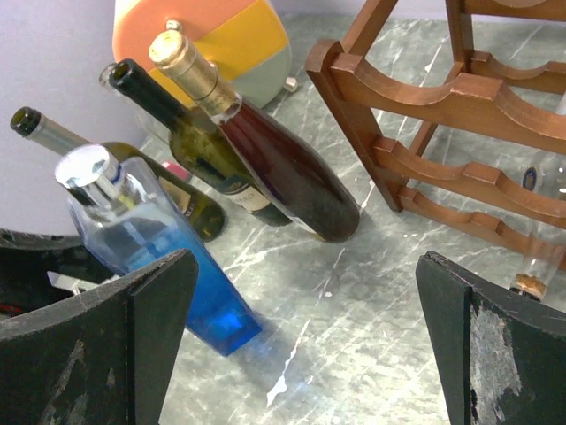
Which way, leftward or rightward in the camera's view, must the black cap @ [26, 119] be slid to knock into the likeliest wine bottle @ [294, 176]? rightward
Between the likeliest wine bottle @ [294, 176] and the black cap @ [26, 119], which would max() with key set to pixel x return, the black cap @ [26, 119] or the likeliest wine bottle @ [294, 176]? the likeliest wine bottle
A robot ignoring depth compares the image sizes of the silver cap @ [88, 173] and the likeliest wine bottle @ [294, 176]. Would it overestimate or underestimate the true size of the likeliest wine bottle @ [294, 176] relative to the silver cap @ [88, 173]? underestimate
